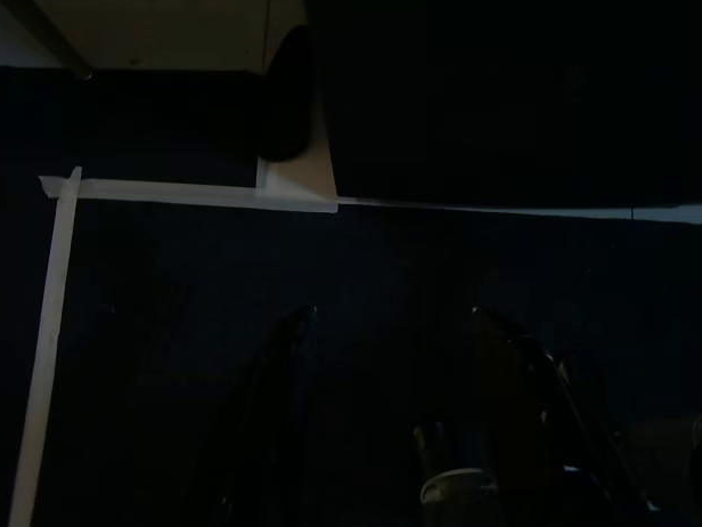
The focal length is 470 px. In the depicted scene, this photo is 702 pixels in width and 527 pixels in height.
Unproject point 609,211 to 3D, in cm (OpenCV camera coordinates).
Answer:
(37.6, -7.6, 66.9)

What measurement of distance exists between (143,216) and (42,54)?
294 millimetres

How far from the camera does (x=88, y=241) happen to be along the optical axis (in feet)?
2.18

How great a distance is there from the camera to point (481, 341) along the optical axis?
9.7 centimetres

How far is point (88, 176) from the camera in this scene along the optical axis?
67.6cm

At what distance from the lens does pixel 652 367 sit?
2.089 ft

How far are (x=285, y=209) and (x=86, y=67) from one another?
360mm

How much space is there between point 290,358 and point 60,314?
0.69 metres

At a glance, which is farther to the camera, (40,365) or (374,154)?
(40,365)

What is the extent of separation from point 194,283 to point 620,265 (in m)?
0.61

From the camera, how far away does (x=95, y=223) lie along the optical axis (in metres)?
0.67

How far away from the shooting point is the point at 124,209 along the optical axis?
0.67 m

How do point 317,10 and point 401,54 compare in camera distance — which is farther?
point 401,54

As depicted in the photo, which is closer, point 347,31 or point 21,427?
point 347,31

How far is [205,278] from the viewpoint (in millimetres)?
657

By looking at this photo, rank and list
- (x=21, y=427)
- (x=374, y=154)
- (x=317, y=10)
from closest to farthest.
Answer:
1. (x=317, y=10)
2. (x=374, y=154)
3. (x=21, y=427)

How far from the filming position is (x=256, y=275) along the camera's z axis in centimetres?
65.7

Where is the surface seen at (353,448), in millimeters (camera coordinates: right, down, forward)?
(4, 248, 621)

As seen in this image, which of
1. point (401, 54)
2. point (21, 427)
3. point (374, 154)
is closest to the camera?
point (401, 54)

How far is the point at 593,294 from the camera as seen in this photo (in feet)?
2.14

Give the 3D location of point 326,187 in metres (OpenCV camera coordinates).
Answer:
(-0.035, -0.110, 0.673)

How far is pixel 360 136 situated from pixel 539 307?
375 millimetres

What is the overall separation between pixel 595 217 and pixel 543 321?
0.17 m
